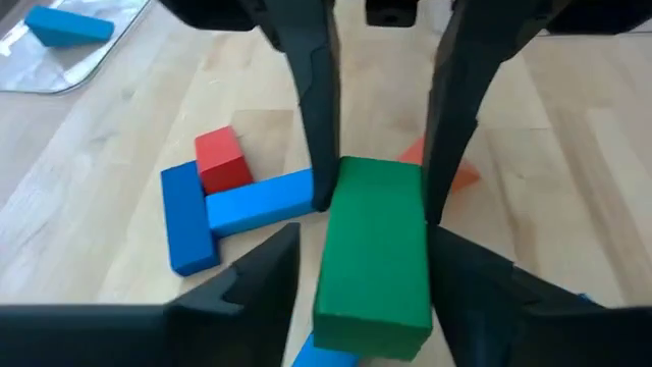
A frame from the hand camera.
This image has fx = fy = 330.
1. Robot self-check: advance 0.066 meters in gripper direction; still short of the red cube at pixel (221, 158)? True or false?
true
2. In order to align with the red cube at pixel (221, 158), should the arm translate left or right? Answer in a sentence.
With respect to the fingers, the red cube at pixel (221, 158) is located on the left.
